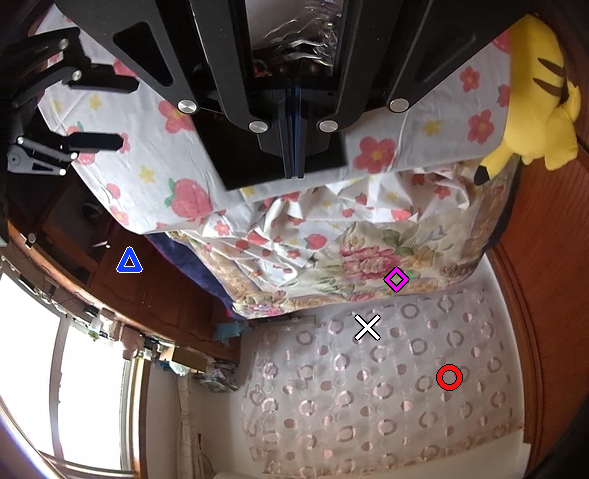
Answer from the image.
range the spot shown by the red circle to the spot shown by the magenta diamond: 112.7 cm
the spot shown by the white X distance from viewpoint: 170.4 cm
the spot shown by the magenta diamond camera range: 103.0 cm
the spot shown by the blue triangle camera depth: 112.1 cm
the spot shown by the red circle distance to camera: 114.3 cm
